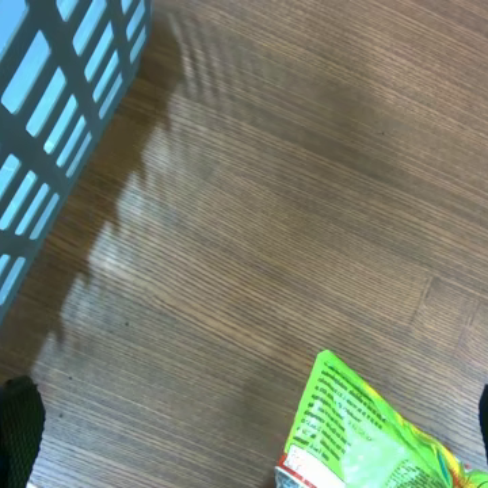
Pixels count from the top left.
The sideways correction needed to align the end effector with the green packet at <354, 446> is 5.2 cm to the right.
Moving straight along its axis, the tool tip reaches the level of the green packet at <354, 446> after 10.4 cm.
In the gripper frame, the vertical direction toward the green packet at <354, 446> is down.
